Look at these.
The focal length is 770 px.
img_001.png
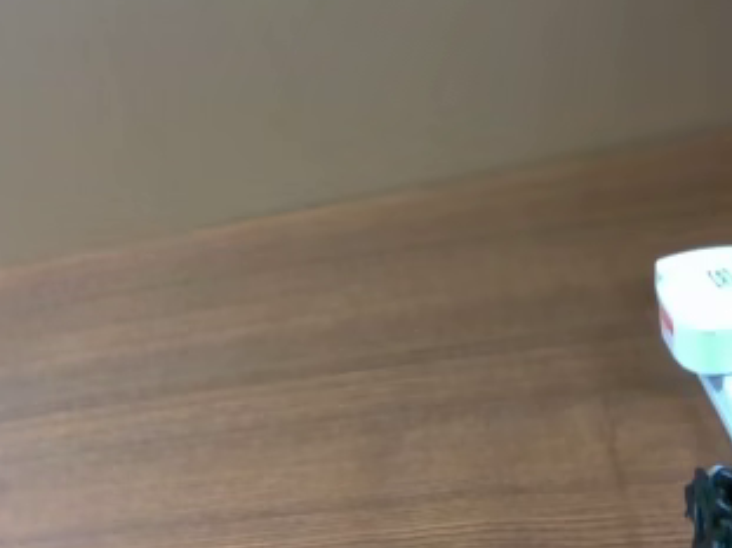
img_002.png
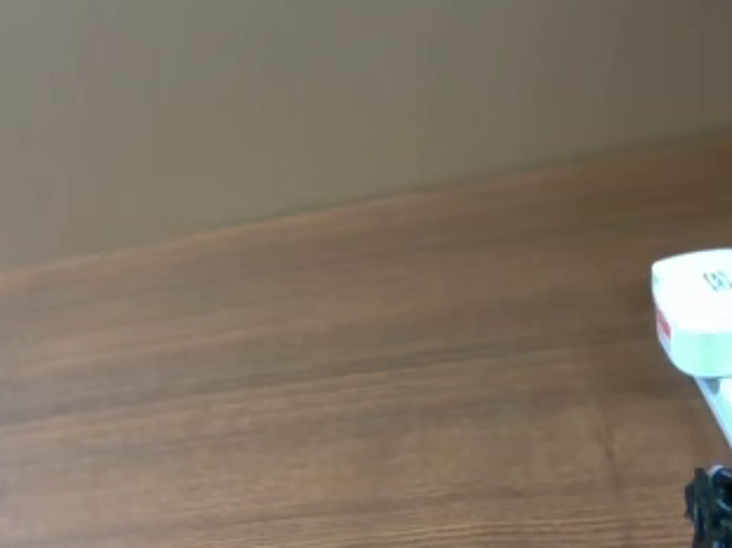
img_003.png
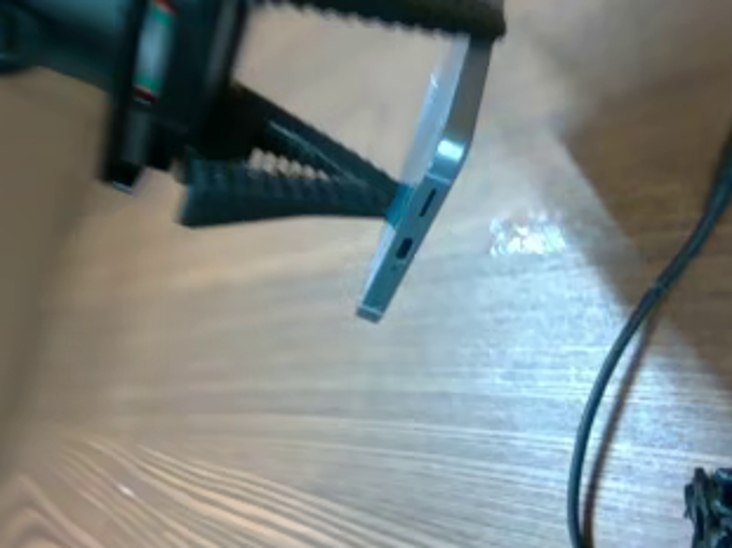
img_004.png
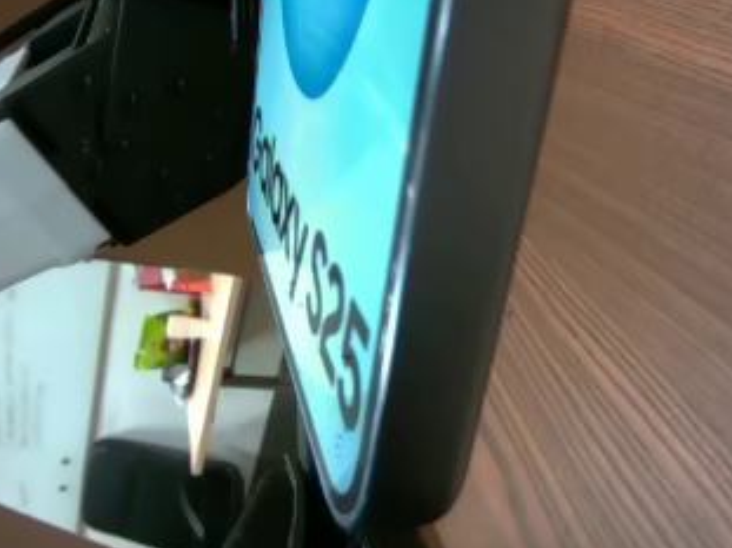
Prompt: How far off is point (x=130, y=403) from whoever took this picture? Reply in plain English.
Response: 2736mm from the camera.

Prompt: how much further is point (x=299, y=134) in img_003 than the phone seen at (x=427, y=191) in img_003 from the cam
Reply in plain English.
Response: 83mm behind.

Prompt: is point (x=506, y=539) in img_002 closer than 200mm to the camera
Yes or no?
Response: No

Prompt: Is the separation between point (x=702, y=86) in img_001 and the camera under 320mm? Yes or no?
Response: No

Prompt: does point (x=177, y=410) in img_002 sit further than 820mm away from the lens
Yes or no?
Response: No

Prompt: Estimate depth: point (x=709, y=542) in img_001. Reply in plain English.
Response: It's about 97mm away.

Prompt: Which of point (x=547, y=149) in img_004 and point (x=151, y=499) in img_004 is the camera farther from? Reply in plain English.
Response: Point (x=151, y=499) in img_004.

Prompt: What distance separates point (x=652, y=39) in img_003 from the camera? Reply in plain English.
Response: I'd estimate 301mm.

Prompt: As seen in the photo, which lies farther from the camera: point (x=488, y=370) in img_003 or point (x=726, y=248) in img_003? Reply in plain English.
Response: Farther: point (x=488, y=370) in img_003

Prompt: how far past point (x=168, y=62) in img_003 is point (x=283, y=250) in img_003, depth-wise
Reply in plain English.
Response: Approximately 276mm.

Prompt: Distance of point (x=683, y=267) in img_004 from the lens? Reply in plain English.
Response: Depth: 331mm.

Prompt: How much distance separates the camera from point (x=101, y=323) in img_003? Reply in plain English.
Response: The camera is 695mm from point (x=101, y=323) in img_003.

